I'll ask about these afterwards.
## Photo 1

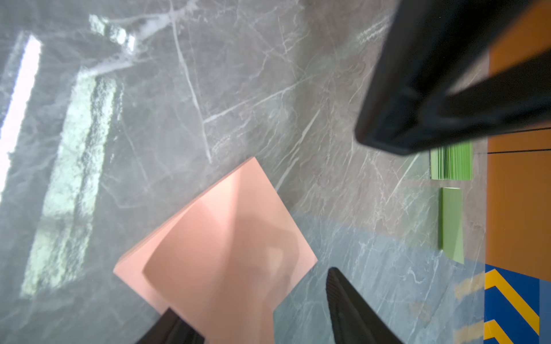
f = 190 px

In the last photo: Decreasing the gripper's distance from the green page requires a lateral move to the right.
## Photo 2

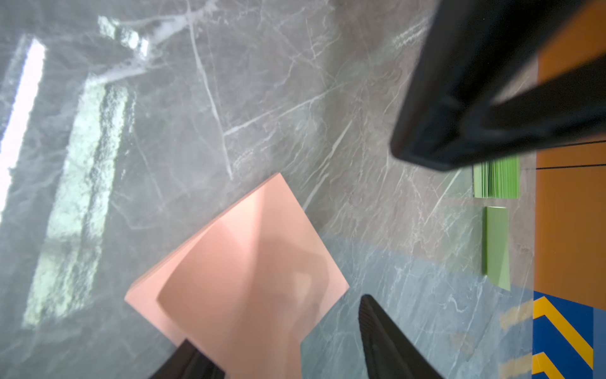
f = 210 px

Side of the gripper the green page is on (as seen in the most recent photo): right
